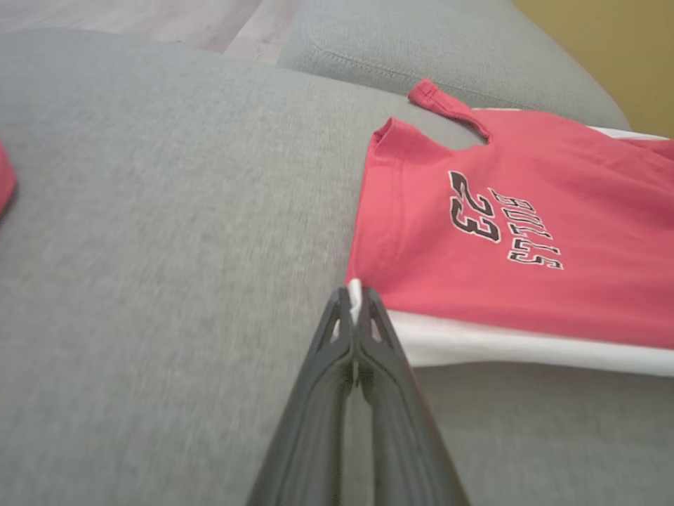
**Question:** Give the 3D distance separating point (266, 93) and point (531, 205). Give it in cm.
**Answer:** Roughly 18.1cm.

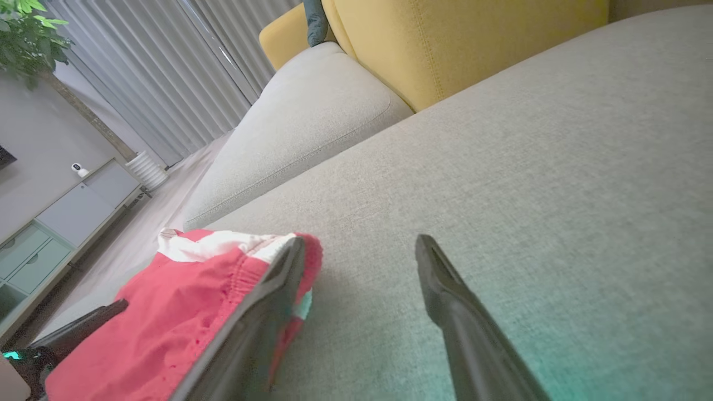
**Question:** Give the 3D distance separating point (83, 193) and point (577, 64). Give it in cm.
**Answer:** Roughly 311.0cm.

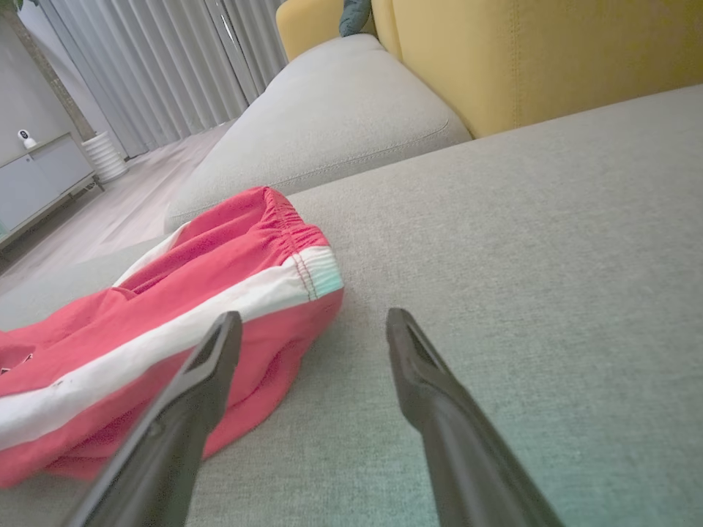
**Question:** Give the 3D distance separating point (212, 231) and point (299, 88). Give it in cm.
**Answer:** Roughly 92.8cm.

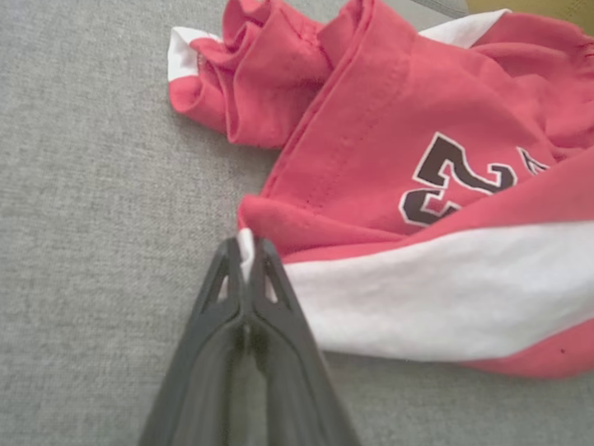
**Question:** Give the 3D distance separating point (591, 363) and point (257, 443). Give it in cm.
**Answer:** Roughly 11.0cm.

